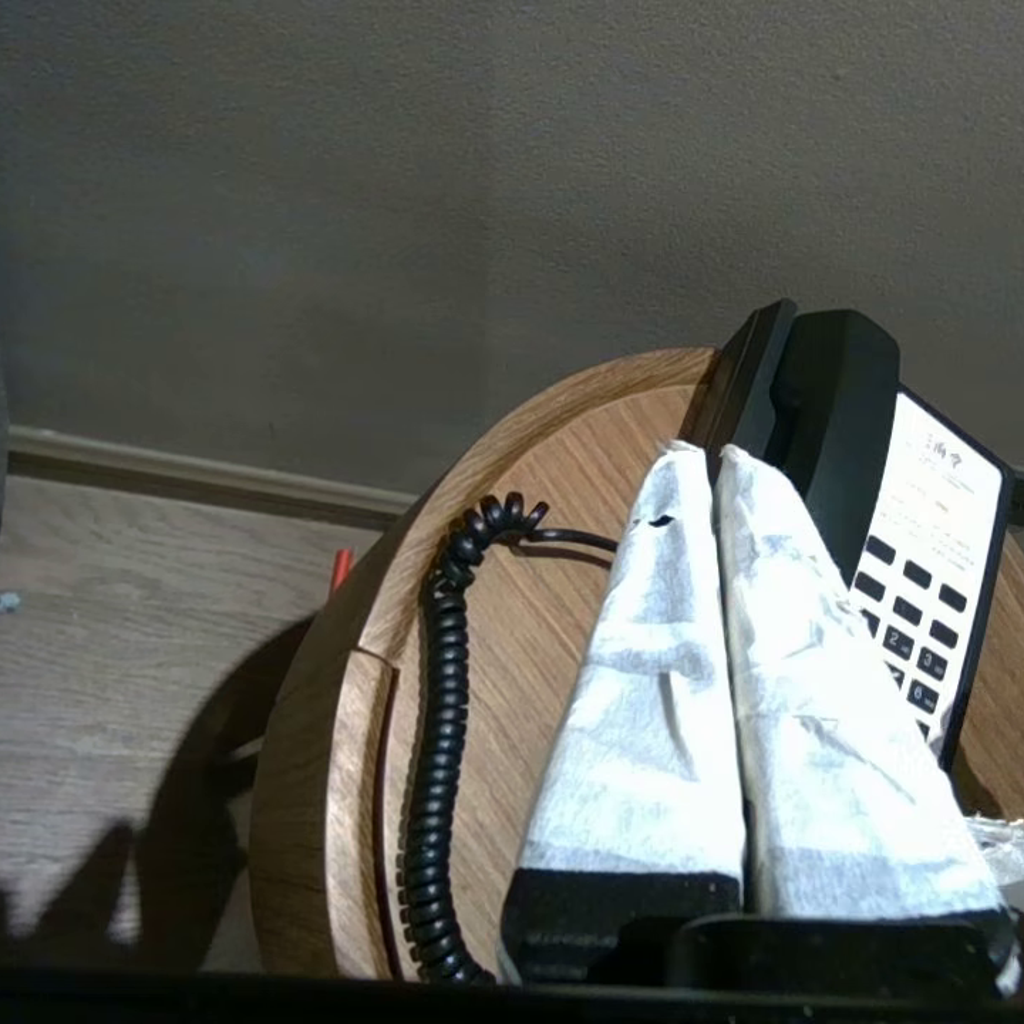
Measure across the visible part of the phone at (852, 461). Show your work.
Physical size ≈ 17.0 cm
Endpoints: (744, 323), (985, 629)
Apparent size = √((985 − 744)² + (629 − 323)²) = 390 px
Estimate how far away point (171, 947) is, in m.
0.787
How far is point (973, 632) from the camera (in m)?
0.406
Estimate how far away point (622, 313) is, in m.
0.586
